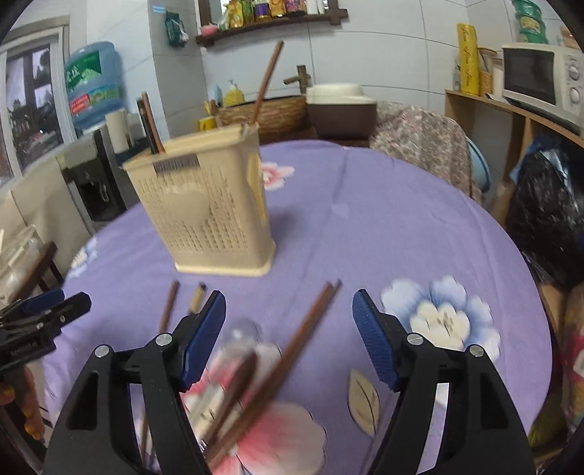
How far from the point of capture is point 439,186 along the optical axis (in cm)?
37.0

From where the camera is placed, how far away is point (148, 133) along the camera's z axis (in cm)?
21.9

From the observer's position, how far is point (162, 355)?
0.199 ft

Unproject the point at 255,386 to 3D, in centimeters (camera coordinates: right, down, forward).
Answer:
(-3.0, 12.2, 16.0)

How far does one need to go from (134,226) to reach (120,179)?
55.6 centimetres

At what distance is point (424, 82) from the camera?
82.0 centimetres

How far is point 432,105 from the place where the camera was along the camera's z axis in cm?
88.5

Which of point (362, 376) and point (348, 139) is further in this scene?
point (348, 139)

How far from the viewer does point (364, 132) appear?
65.9 cm

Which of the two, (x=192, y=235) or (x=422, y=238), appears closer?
(x=192, y=235)

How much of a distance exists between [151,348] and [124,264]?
326 millimetres

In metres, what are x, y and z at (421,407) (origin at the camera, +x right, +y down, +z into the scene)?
(0.035, 0.046, 0.042)

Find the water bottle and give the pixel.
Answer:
(93, 80)

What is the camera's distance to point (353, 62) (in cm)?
85.1

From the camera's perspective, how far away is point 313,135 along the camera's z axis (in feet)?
2.49

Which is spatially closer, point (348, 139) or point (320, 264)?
point (320, 264)

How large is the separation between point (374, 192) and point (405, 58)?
38.36 inches

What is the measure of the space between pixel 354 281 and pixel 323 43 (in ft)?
3.72
